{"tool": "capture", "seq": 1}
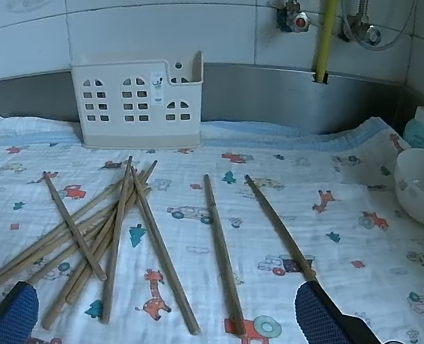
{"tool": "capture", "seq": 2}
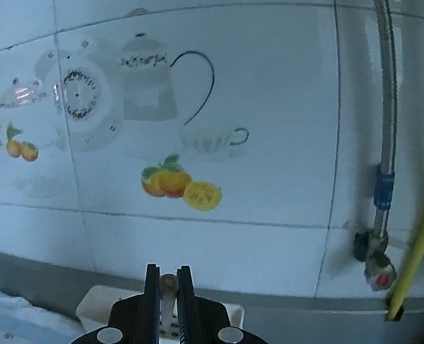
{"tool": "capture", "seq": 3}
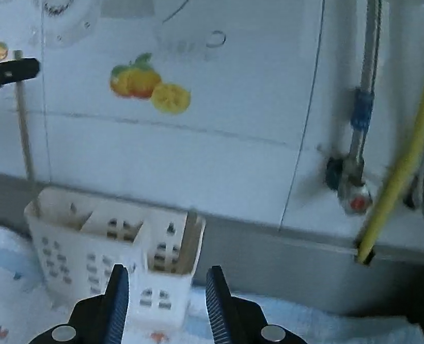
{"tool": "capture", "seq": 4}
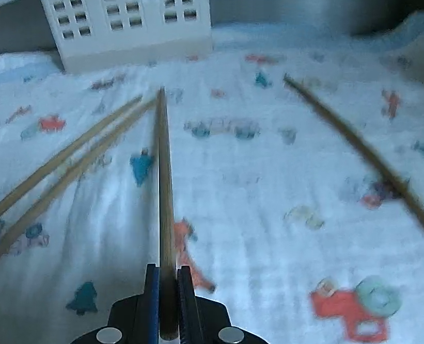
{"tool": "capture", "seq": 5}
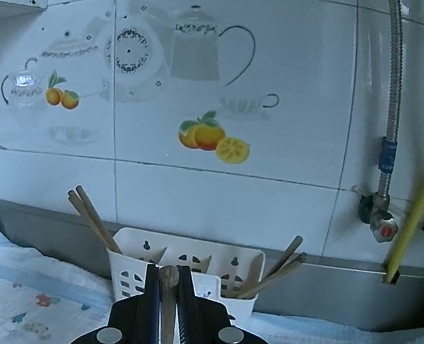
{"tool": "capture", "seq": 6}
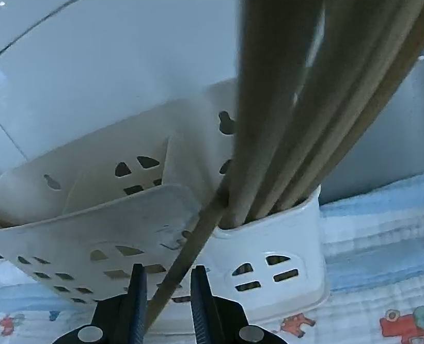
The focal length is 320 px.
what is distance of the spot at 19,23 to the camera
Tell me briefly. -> 187 millimetres.
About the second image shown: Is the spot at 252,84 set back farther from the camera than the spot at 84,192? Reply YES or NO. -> NO
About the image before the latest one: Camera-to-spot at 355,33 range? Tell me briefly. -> Maybe 358 millimetres.
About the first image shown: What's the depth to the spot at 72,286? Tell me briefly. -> Estimated at 251 millimetres.
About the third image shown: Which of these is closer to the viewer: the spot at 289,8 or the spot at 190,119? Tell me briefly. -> The spot at 289,8 sits closer.
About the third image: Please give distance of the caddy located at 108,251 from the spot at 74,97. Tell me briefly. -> It comes to 203 millimetres.
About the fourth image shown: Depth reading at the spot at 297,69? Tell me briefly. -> Roughly 318 millimetres.
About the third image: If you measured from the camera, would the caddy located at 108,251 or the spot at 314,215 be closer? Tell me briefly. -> Looks like the caddy located at 108,251.
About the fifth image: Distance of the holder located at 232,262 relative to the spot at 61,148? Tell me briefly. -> approx 323 millimetres
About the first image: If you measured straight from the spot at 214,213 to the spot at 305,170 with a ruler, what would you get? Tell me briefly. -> I get 173 millimetres.
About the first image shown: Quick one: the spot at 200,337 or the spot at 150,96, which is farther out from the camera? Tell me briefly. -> I'd go with the spot at 150,96.
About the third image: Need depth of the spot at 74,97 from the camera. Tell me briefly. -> About 368 millimetres.
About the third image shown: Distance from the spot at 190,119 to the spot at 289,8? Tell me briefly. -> My estimate is 169 millimetres.
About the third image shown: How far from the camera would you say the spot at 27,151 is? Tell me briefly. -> About 405 millimetres.
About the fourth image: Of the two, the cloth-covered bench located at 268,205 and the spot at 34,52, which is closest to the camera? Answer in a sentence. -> It looks like the cloth-covered bench located at 268,205 is nearer.
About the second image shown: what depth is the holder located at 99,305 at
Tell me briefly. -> The depth is 369 millimetres.
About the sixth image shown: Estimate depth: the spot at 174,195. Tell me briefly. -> Around 116 millimetres.
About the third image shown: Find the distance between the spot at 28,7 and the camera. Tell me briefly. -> Looks like 321 millimetres.
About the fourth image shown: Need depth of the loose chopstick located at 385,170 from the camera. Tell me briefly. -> Close to 192 millimetres.
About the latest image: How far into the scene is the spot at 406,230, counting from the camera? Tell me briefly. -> Looks like 207 millimetres.
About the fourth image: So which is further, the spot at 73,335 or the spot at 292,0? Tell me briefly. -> The spot at 292,0 is more distant.
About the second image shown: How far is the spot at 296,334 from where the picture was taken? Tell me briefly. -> 393 millimetres, roughly.
